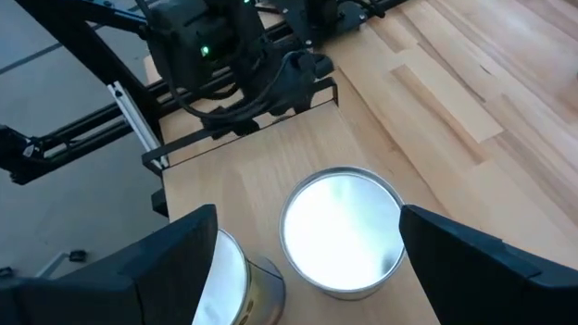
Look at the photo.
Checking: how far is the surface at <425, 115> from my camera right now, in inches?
18.0
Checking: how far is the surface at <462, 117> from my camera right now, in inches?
17.5
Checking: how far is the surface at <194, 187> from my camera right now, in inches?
11.9
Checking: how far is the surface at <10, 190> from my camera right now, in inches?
66.3
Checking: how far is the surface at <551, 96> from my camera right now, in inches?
17.0
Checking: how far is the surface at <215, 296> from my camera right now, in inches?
5.9
